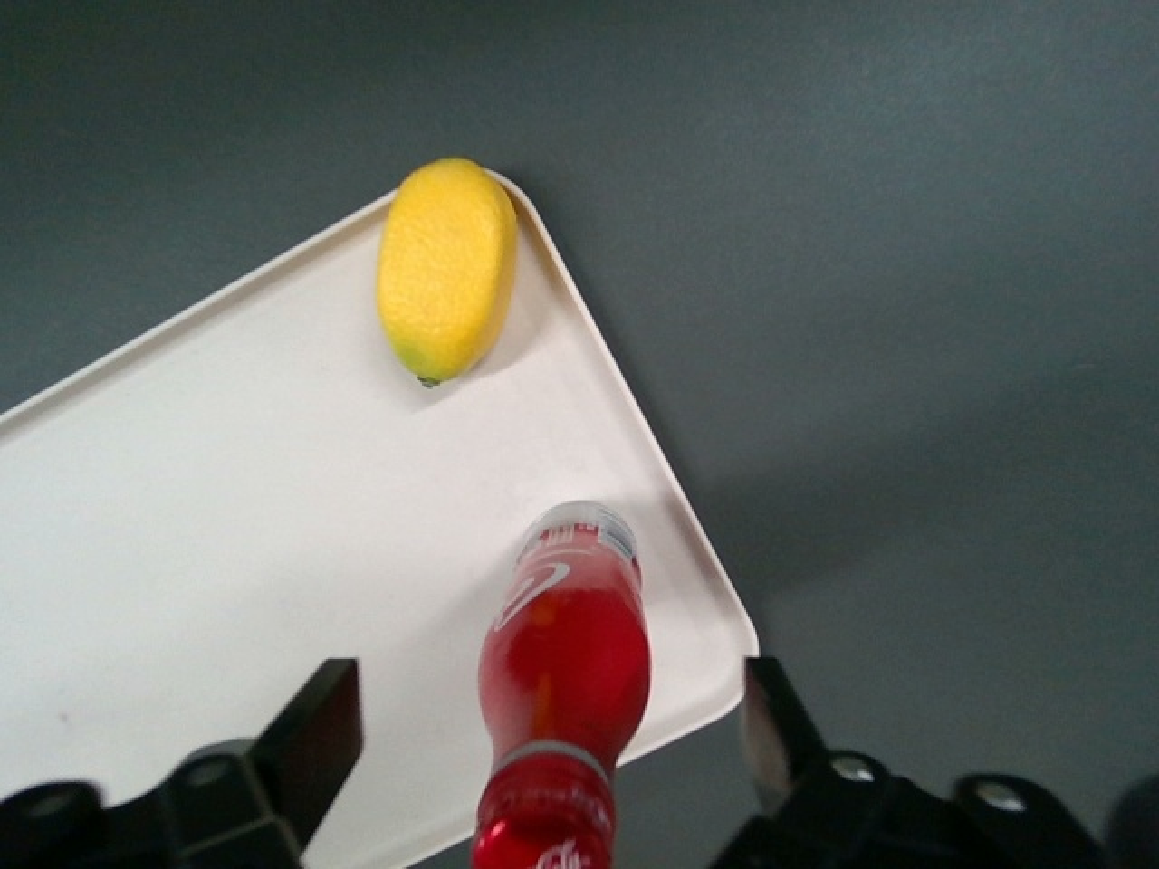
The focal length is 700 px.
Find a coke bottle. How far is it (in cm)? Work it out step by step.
Pixel: (564, 654)
Edges: (478, 684), (648, 690)
Size in the image = sqrt((648 - 478)^2 + (690 - 684)^2) = 170 px
True size ≈ 4.3 cm
Depth = focal length * true size / size in the image = 700 * 4.3 / 170 = 17.7 cm
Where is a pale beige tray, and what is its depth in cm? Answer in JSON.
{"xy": [220, 509], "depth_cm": 30.1}
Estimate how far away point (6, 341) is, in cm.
29.1
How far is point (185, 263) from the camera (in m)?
0.288
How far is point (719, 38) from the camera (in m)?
0.278
